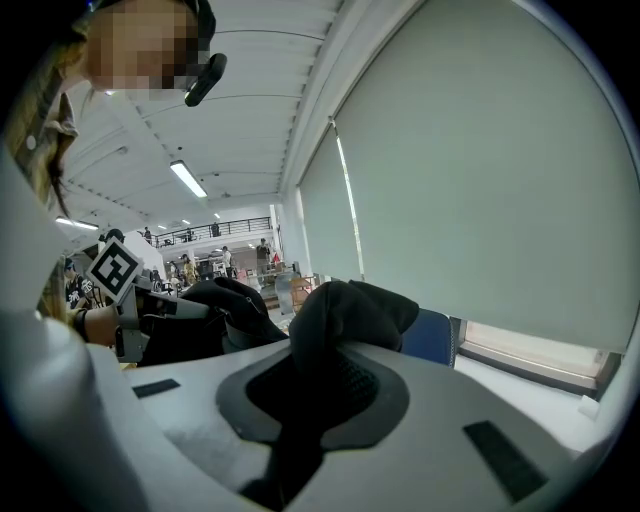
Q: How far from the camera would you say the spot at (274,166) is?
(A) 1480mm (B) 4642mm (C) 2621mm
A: (C) 2621mm
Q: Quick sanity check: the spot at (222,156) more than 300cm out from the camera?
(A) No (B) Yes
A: (A) No
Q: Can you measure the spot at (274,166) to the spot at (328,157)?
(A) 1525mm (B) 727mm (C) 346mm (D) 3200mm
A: (A) 1525mm
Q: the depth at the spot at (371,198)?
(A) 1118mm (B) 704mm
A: (A) 1118mm
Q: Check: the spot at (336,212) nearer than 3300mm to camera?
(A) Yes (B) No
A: (A) Yes
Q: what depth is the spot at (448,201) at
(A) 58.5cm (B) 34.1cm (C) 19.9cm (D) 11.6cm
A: (A) 58.5cm
